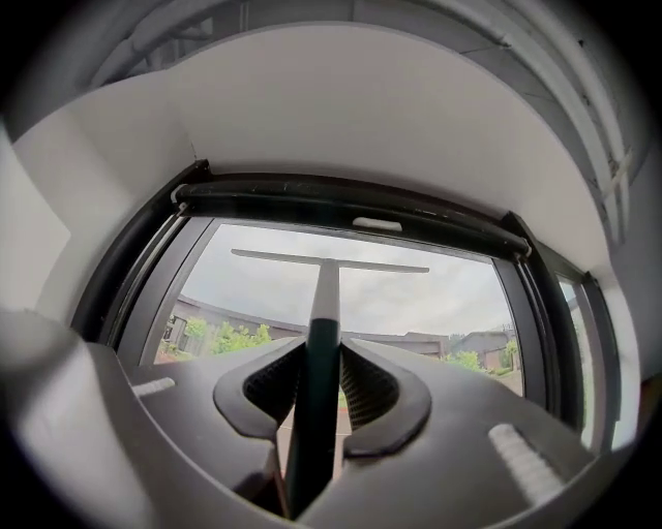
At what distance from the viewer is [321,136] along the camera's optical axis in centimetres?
25.6

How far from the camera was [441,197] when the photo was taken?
31.7 centimetres

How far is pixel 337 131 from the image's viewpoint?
24.5cm

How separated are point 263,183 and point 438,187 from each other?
370 mm

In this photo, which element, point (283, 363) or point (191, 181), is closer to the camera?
point (283, 363)

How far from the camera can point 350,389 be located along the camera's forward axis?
0.267 ft

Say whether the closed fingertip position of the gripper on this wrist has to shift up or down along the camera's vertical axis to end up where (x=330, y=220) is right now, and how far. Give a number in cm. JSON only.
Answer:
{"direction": "up", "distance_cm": 11.5}

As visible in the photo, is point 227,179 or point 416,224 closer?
point 416,224

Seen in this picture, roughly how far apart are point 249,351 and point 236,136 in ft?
1.30

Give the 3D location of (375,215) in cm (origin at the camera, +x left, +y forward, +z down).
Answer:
(-7.5, 23.3, -7.0)

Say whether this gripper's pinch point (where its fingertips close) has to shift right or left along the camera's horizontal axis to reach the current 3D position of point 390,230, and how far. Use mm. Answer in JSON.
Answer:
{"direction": "right", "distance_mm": 106}

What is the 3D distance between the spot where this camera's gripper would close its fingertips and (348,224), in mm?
173

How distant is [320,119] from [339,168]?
0.11m

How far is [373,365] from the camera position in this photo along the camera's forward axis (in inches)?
2.57

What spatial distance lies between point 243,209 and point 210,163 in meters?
0.24

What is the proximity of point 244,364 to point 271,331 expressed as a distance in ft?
0.66

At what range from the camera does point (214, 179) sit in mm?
331

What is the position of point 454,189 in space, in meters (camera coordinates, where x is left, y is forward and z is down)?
(-0.300, 0.291, -0.168)

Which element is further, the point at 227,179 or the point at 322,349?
the point at 227,179

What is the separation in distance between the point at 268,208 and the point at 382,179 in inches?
9.76

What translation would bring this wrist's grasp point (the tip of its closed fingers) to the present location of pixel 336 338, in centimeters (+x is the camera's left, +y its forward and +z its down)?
(-1.3, -1.2, -0.3)

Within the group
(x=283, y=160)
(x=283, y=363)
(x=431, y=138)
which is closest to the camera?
(x=283, y=363)

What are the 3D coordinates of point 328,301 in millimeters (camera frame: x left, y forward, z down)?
(-1, 112, 30)

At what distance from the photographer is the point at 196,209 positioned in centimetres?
24.3

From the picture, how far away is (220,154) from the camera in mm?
290

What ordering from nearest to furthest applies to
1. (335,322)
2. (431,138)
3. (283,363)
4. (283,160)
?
(283,363) < (335,322) < (431,138) < (283,160)

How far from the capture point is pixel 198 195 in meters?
0.23
